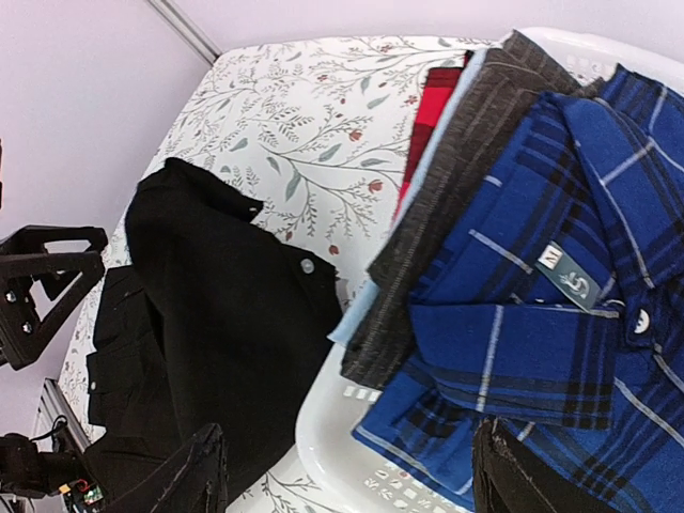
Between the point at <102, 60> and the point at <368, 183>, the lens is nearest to the point at <368, 183>.
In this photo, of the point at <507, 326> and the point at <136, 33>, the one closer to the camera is the point at <507, 326>.
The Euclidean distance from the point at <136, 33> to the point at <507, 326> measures 0.713 metres.
